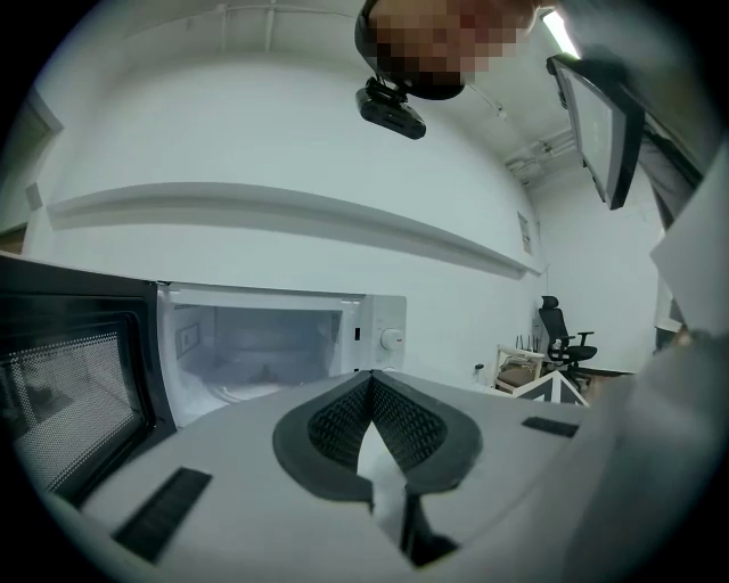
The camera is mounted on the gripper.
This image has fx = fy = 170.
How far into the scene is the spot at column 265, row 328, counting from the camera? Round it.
0.44 metres
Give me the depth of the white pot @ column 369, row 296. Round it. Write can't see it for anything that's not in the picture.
can't see it
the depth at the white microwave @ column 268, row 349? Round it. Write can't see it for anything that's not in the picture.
0.44 metres
